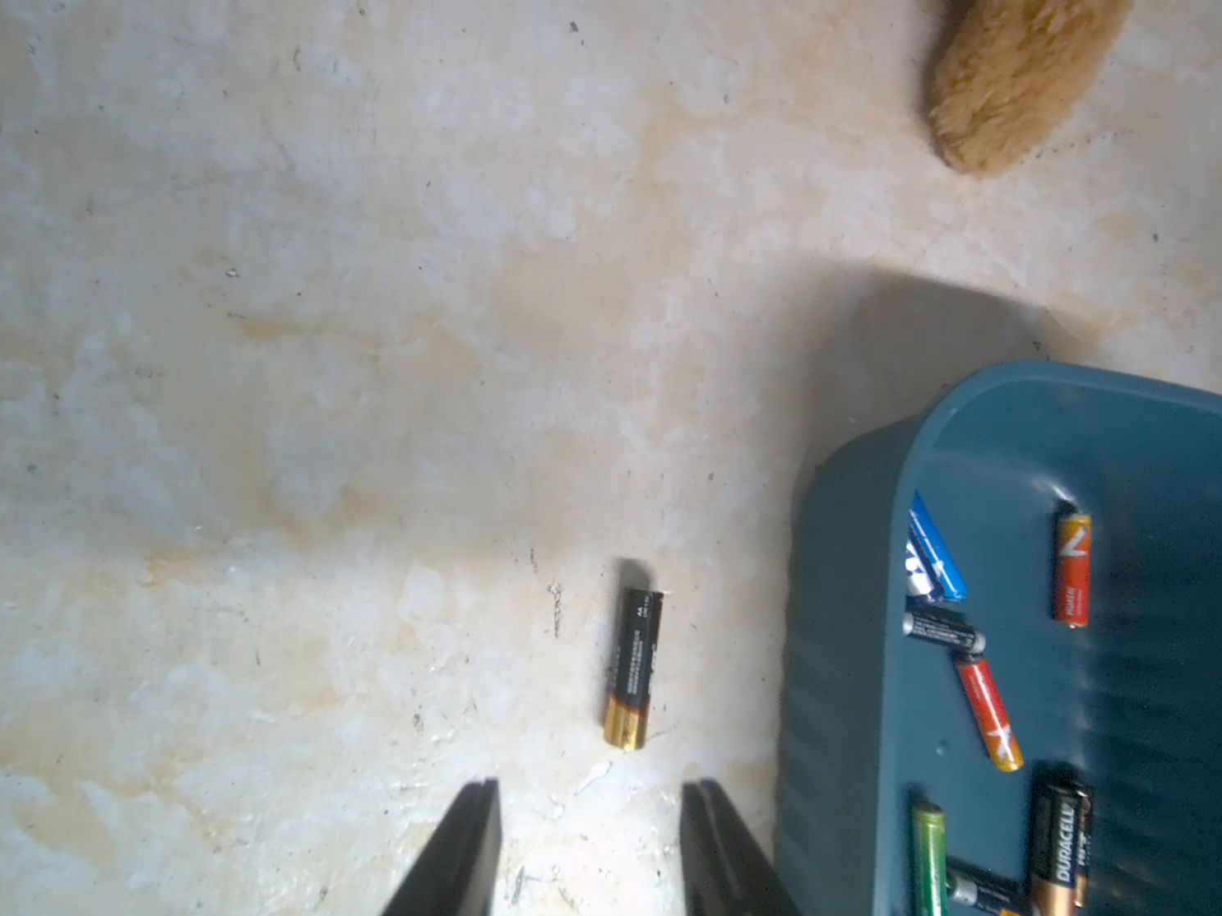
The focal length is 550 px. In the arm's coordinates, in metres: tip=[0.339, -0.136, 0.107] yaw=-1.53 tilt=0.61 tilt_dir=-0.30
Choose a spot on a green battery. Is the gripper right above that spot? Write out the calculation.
Green battery: at (928, 824)
Where the gripper would land: (540, 685)
Gap right in the picture ≈ 0.144 m
Gap up in the picture ≈ -0.053 m
Picture right, in the arm's axes = (cos(yaw), sin(yaw)) = (cos(-1.53), sin(-1.53)) = (0.041, -0.999)
Picture up, in the arm's axes = (-sin(yaw), cos(yaw)) = (0.999, 0.041)
Move = gap right × picture right + gap up × picture up = 0.144 × (0.041, -0.999) + (-0.053) × (0.999, 0.041) = (-0.047, -0.146) m
Target = tip + move = (0.339, -0.136) + (-0.047, -0.146) = (0.292, -0.282) m
Distance to move = √((-0.047)² + (-0.146)²) = 0.153 m
Lined up (within 0.02 m)? 0.153 ≥ 0.02, so no
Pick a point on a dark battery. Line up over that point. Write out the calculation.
Dark battery: at (643, 604)
Where the gripper would land: (540, 685)
Gap right in the picture ≈ 0.032 m
Gap up in the picture ≈ 0.025 m
Picture right, in the arm's axes = (cos(yaw), sin(yaw)) = (cos(-1.53), sin(-1.53)) = (0.041, -0.999)
Picture up, in the arm's axes = (-sin(yaw), cos(yaw)) = (0.999, 0.041)
Move = gap right × picture right + gap up × picture up = 0.032 × (0.041, -0.999) + 0.025 × (0.999, 0.041) = (0.026, -0.031) m
Target = tip + move = (0.339, -0.136) + (0.026, -0.031) = (0.365, -0.167) m
Distance to move = √(0.026² + (-0.031)²) = 0.040 m
Lined up already (within 0.02 m)? 0.040 ≥ 0.02, so no
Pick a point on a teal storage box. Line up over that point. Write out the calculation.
Teal storage box: at (1175, 696)
Where the gripper would land: (540, 685)
Gap right in the picture ≈ 0.238 m
Gap up in the picture ≈ -0.010 m
Picture right, in the arm's axes = (cos(yaw), sin(yaw)) = (cos(-1.53), sin(-1.53)) = (0.041, -0.999)
Picture up, in the arm's axes = (-sin(yaw), cos(yaw)) = (0.999, 0.041)
Move = gap right × picture right + gap up × picture up = 0.238 × (0.041, -0.999) + (-0.010) × (0.999, 0.041) = (0.000, -0.238) m
Target = tip + move = (0.339, -0.136) + (0.000, -0.238) = (0.339, -0.374) m
Distance to move = √(0.000² + (-0.238)²) = 0.238 m
Lined up already (within 0.02 m)? 0.238 ≥ 0.02, so no
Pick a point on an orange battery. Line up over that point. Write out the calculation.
Orange battery: at (1071, 577)
Where the gripper would land: (540, 685)
Gap right in the picture ≈ 0.215 m
Gap up in the picture ≈ 0.031 m
Picture right, in the arm's axes = (cos(yaw), sin(yaw)) = (cos(-1.53), sin(-1.53)) = (0.041, -0.999)
Picture up, in the arm's axes = (-sin(yaw), cos(yaw)) = (0.999, 0.041)
Move = gap right × picture right + gap up × picture up = 0.215 × (0.041, -0.999) + 0.031 × (0.999, 0.041) = (0.040, -0.214) m
Target = tip + move = (0.339, -0.136) + (0.040, -0.214) = (0.379, -0.350) m
Distance to move = √(0.040² + (-0.214)²) = 0.218 m
Lined up already (within 0.02 m)? 0.218 ≥ 0.02, so no
